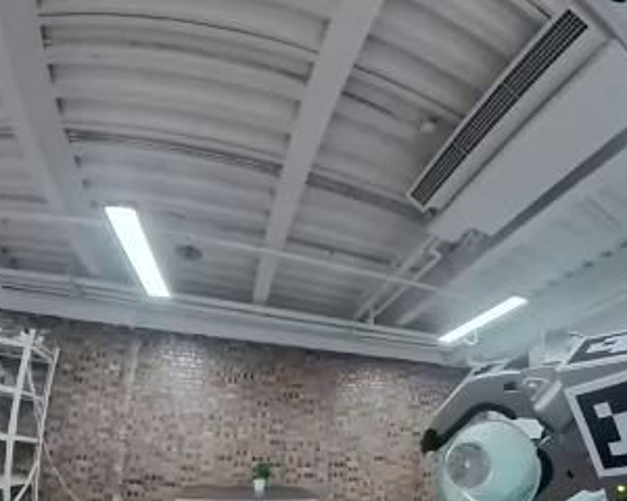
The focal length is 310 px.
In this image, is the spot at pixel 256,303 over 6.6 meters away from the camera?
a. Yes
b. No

b

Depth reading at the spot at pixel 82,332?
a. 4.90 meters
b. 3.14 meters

b

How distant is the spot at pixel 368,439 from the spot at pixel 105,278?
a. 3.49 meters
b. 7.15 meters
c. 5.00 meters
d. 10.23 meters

a

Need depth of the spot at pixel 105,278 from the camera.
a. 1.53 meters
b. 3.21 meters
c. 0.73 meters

b

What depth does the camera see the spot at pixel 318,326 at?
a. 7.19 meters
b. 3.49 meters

b

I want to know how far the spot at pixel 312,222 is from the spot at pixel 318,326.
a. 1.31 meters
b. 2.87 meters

a

